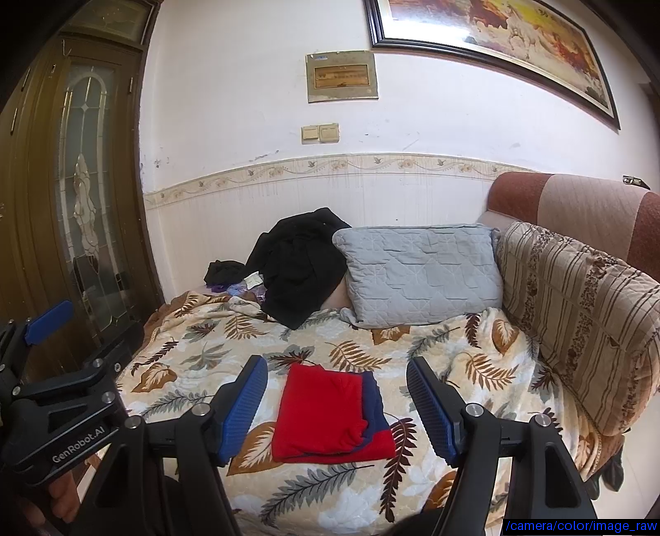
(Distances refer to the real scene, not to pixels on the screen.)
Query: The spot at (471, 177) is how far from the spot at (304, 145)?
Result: 816 millimetres
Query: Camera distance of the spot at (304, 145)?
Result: 1034 millimetres
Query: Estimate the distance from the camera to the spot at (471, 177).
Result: 1013 millimetres
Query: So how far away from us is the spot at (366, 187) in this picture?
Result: 1092 millimetres
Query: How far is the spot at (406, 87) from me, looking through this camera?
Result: 871 millimetres
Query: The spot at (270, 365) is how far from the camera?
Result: 661 millimetres
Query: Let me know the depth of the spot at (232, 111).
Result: 967 millimetres
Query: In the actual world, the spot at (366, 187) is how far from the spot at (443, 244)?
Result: 468 millimetres
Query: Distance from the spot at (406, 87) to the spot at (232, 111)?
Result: 861 millimetres
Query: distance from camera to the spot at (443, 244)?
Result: 839 millimetres
